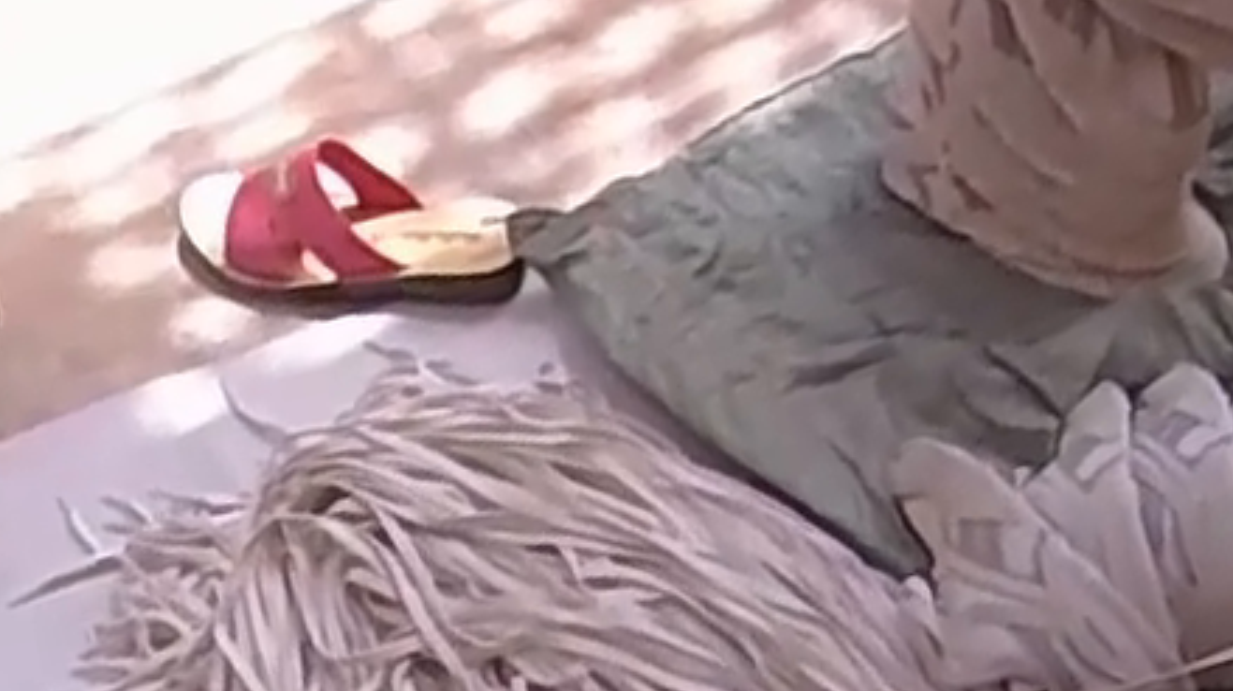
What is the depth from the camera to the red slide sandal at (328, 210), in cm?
113.7
